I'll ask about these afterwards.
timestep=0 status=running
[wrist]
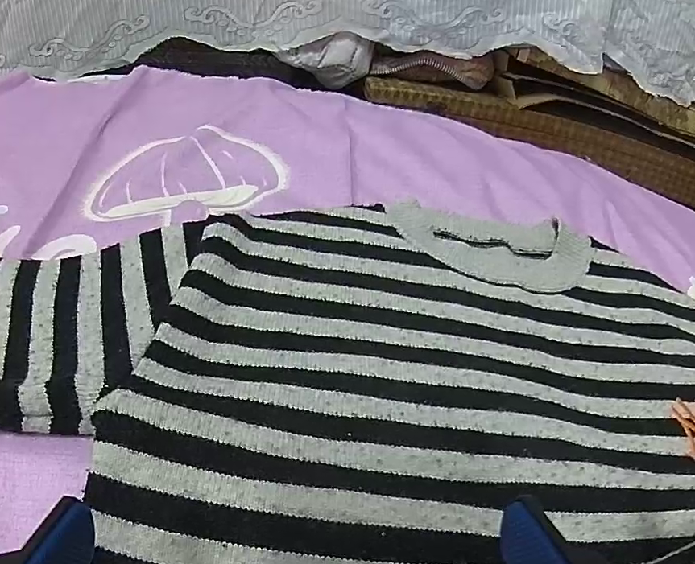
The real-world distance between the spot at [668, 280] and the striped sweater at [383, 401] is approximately 29.5 cm.
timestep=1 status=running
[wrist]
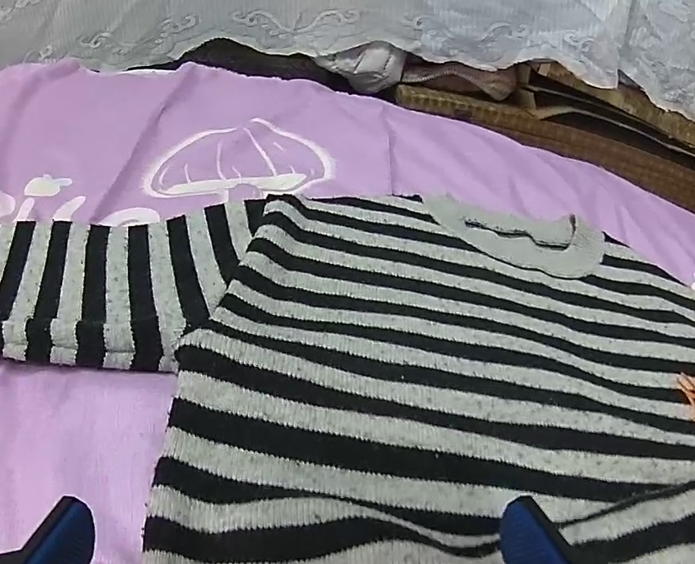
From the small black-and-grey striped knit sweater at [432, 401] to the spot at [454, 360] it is 3.7 cm.
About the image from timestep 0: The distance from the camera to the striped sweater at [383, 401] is 22.8 cm.
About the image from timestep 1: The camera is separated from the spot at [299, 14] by 60.6 cm.
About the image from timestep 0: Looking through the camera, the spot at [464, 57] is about 57.5 cm away.
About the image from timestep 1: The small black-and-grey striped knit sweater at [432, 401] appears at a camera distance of 23.6 cm.
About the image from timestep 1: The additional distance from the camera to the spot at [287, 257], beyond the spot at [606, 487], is 10.2 cm.
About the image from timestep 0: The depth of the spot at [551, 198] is 39.9 cm.
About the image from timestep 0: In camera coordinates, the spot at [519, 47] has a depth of 57.2 cm.
